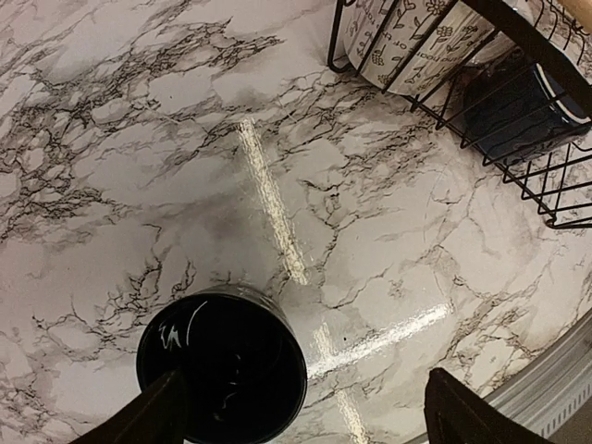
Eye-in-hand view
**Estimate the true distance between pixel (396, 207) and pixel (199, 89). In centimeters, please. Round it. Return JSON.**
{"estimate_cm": 19}

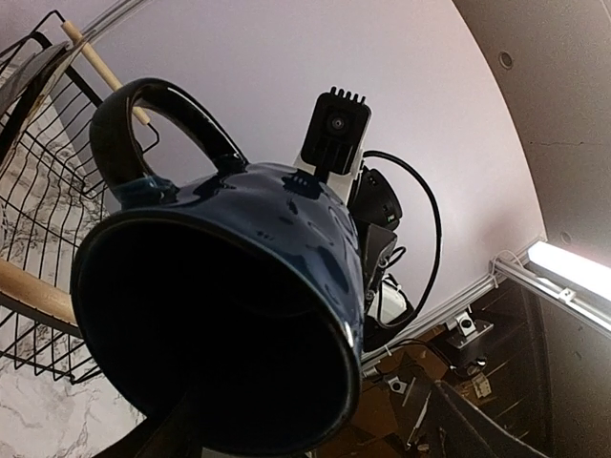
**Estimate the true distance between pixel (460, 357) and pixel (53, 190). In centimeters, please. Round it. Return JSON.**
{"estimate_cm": 92}

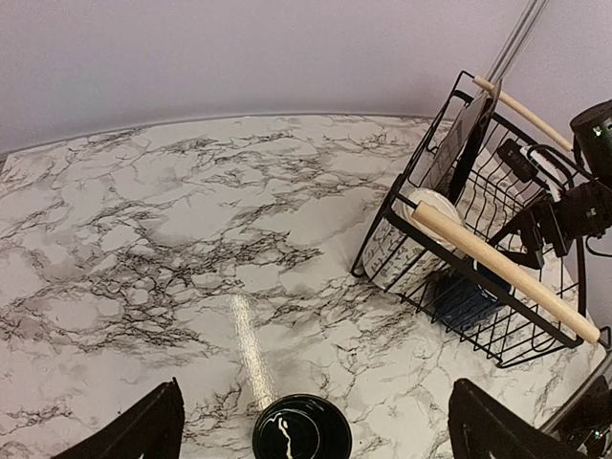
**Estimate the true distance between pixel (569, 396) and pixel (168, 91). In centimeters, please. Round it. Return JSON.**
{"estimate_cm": 91}

